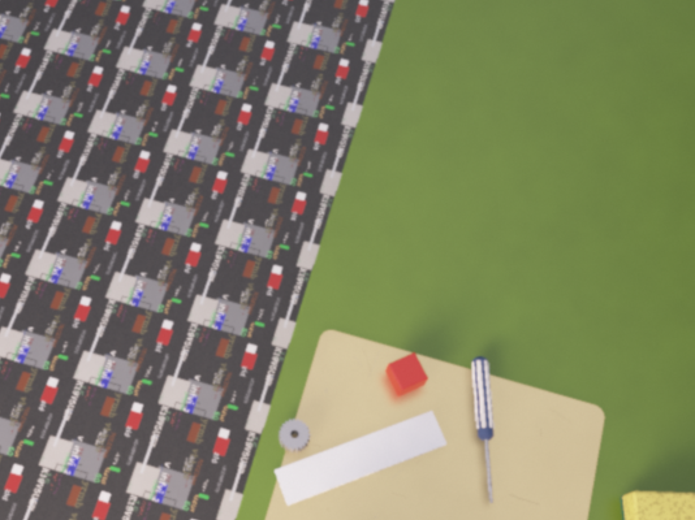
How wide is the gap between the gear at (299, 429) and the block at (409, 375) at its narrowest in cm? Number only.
9.0
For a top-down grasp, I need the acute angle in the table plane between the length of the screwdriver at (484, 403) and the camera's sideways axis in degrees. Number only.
89
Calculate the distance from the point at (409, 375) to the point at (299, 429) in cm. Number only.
11.2
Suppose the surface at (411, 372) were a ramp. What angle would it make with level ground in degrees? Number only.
0
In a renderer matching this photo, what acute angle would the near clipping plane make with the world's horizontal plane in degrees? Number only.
23
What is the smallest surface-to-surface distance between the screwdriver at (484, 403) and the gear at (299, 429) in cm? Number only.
15.3
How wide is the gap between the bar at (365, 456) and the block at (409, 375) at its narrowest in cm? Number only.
2.4
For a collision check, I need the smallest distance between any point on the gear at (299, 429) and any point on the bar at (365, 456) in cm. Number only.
0.8
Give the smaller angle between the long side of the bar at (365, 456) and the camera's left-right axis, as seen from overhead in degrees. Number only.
22
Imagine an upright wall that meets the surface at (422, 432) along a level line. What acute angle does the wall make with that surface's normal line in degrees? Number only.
0
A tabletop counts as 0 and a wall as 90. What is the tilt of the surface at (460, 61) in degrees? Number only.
0
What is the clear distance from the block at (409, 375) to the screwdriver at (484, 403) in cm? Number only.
4.4
